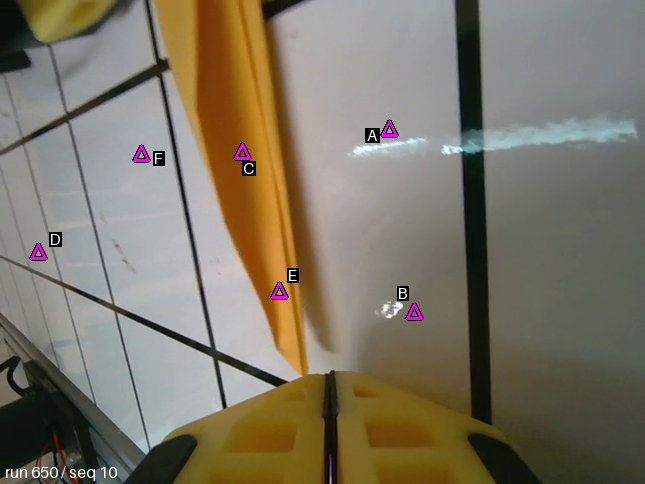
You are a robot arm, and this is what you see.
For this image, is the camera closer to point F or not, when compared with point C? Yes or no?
No.
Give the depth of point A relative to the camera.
About 77 millimeters.
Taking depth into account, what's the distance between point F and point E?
About 88 millimeters.
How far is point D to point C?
About 297 millimeters.
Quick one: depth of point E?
About 103 millimeters.
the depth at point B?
About 83 millimeters.
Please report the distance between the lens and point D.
About 313 millimeters.
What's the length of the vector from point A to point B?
About 38 millimeters.
